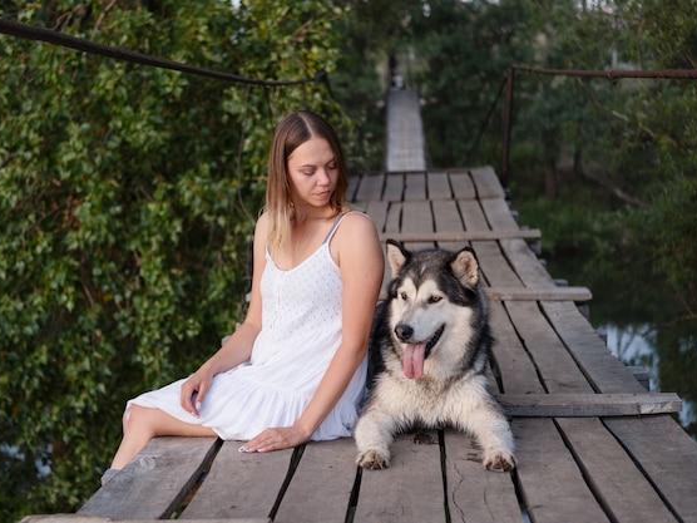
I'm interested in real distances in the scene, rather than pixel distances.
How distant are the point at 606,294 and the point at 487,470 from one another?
12171 millimetres

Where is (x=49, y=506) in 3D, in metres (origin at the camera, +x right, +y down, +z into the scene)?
(-2.75, 2.25, 8.22)

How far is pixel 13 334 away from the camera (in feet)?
21.6

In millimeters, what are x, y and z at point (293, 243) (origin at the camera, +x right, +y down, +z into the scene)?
(-189, -61, 3105)

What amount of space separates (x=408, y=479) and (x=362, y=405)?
51cm

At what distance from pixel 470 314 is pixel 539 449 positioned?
480mm

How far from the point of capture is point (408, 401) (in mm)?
2943

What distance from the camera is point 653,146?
9.59 meters

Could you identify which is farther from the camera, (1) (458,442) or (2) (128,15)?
(2) (128,15)

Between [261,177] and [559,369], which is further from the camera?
[261,177]

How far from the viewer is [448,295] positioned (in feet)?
9.50

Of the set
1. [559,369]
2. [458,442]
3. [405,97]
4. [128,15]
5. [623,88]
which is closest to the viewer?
[458,442]

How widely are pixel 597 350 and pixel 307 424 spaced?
167 centimetres

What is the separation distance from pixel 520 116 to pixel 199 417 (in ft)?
58.4

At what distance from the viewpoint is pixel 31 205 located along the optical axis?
7.17 m

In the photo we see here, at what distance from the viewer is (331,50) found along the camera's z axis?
6917 mm

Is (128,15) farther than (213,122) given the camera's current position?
No

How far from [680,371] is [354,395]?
23.8 ft

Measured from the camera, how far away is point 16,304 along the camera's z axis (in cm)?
656

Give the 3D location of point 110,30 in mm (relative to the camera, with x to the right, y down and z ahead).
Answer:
(-1737, -1687, 6538)

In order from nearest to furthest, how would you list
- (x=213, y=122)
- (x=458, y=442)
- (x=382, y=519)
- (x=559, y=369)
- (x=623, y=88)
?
(x=382, y=519) → (x=458, y=442) → (x=559, y=369) → (x=213, y=122) → (x=623, y=88)

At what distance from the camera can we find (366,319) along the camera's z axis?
2.87 metres

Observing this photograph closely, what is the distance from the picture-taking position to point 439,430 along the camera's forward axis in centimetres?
303
